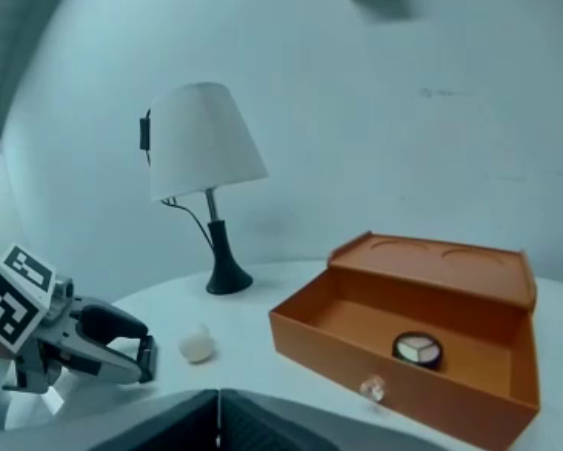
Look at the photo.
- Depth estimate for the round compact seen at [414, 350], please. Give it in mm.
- Along the camera's viewing axis, the round compact seen at [414, 350] is 201 mm out.
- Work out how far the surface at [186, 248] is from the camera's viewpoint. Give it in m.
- The camera is separated from the surface at [186, 248] by 0.672 m.
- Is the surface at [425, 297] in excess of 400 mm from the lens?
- no
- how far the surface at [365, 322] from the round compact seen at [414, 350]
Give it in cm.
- The distance of the surface at [365, 322] from the round compact seen at [414, 350] is about 8.1 cm.
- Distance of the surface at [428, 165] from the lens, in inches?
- Along the camera's viewing axis, the surface at [428, 165] is 16.9 in out.
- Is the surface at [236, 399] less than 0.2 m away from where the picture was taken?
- yes
